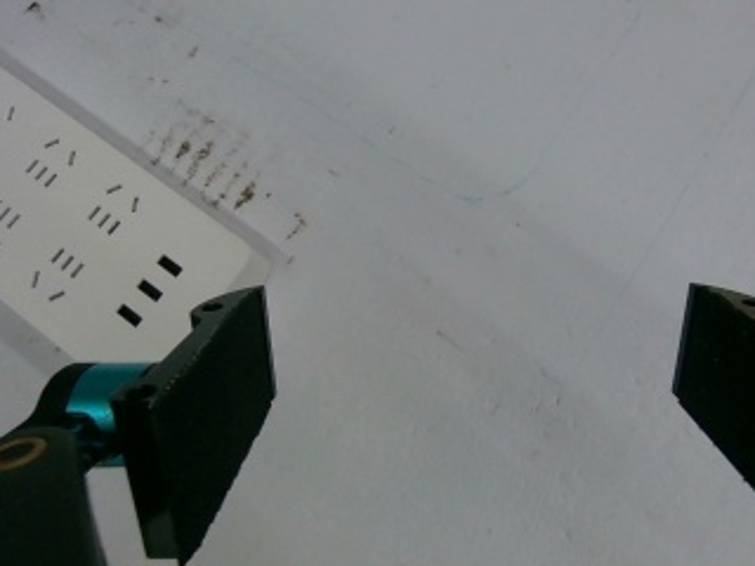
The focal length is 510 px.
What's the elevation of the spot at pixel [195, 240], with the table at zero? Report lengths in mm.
29 mm.
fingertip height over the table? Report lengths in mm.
140 mm.
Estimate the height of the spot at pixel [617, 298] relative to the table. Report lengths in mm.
0 mm.
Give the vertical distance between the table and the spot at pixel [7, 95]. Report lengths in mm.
29 mm.
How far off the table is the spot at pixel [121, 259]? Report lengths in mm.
28 mm.
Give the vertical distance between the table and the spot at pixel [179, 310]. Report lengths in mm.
28 mm.
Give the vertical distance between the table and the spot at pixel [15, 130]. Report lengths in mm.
29 mm.
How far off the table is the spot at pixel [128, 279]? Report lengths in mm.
28 mm.
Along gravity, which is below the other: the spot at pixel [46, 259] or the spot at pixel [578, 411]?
The spot at pixel [578, 411].
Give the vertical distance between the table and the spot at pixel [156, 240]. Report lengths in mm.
28 mm.
